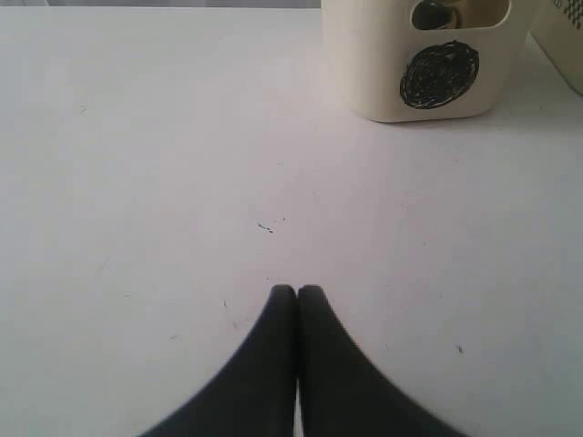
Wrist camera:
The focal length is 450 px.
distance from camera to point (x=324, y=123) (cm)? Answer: Estimated at 41.4 cm.
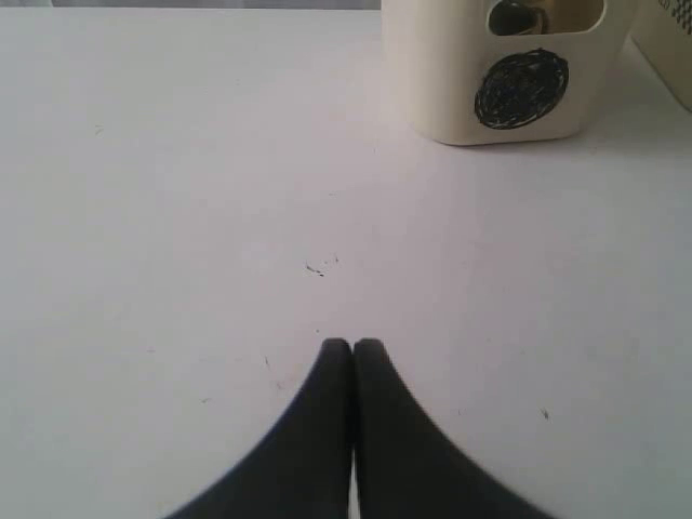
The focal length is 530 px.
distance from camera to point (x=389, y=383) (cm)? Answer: Estimated at 9.4 cm.
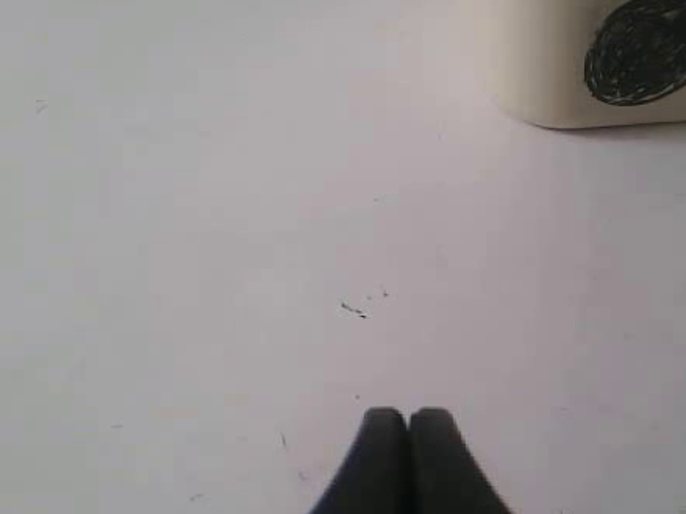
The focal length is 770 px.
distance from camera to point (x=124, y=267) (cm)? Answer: Estimated at 36.2 cm.
